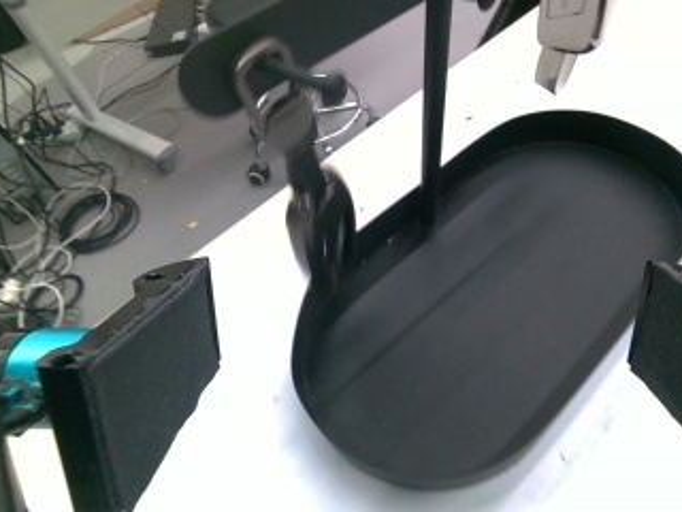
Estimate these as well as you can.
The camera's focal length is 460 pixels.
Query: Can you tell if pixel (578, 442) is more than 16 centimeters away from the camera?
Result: Yes
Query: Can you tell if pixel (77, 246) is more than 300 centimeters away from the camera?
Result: No
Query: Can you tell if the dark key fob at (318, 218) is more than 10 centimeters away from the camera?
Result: Yes
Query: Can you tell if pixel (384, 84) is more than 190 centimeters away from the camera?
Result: No
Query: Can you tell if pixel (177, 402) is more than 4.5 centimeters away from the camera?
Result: Yes
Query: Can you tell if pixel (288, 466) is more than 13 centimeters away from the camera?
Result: Yes
